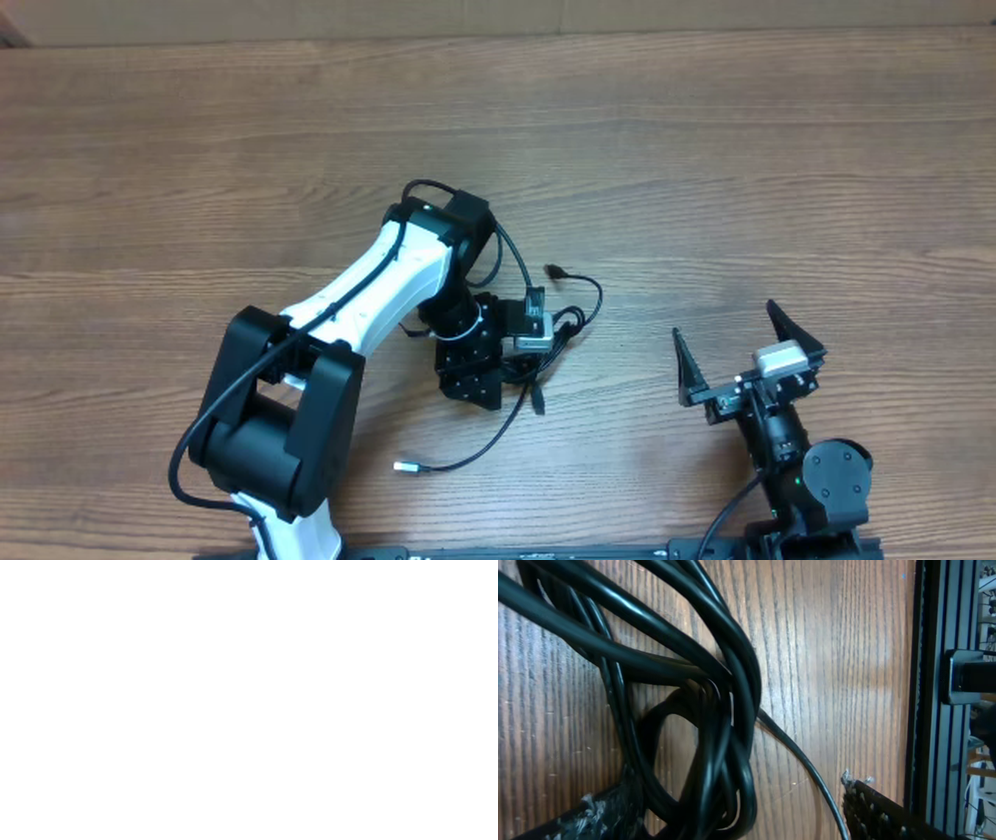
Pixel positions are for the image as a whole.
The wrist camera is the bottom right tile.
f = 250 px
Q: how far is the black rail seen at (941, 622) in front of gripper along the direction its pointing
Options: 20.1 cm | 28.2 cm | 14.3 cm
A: 14.3 cm
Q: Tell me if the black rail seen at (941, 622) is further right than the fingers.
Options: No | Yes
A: Yes
